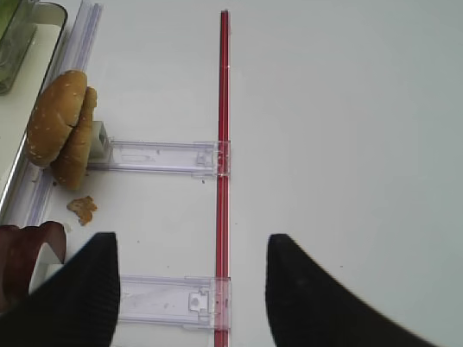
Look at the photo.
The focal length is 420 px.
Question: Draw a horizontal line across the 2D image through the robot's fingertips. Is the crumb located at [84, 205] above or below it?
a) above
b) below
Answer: a

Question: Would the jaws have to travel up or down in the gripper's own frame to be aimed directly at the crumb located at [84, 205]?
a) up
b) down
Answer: b

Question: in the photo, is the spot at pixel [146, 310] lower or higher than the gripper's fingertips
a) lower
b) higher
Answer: a

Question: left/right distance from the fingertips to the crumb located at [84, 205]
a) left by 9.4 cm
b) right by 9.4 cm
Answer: a

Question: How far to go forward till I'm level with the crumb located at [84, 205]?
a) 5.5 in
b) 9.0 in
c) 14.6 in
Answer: b

